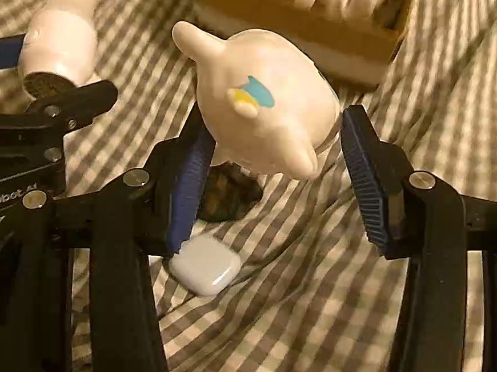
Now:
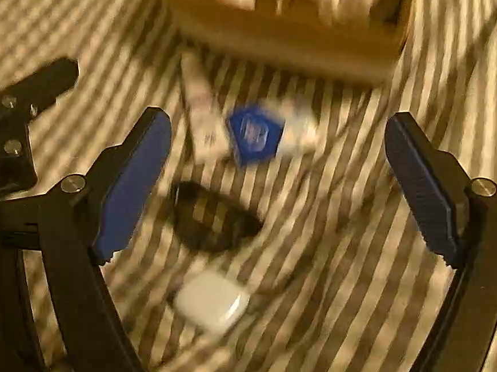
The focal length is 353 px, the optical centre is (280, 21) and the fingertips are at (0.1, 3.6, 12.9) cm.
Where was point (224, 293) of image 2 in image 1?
[218, 258]
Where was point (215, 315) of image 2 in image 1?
[208, 278]
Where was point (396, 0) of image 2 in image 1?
[395, 10]
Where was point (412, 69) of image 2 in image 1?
[402, 76]
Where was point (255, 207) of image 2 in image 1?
[253, 182]
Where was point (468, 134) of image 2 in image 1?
[446, 134]
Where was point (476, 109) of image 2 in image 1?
[456, 114]
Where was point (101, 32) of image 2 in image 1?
[126, 14]
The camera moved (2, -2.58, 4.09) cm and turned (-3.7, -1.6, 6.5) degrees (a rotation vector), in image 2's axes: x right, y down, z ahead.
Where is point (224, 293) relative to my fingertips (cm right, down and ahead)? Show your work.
Match in image 1: (218, 258)
Lens distortion: too large to triangulate
Depth ≈ 19.2 cm
Right of the camera ≈ -4.0 cm
Down from the camera ≈ 19.3 cm
Offset = (right, down, depth) - fingertips = (-4.0, 19.3, 19.2) - (0.1, 3.6, 12.9) = (-4.1, 15.7, 6.3) cm
Would closing now pinch that exact spot? no
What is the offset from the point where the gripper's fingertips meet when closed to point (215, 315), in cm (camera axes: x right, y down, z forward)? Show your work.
Match in image 1: (208, 278)
Lens distortion: too large to triangulate
Depth ≈ 17.8 cm
Right of the camera ≈ -4.5 cm
Down from the camera ≈ 20.5 cm
Offset = (right, down, depth) - fingertips = (-4.5, 20.5, 17.8) - (0.1, 3.6, 12.9) = (-4.6, 16.9, 4.9) cm
Would closing now pinch that exact spot? no
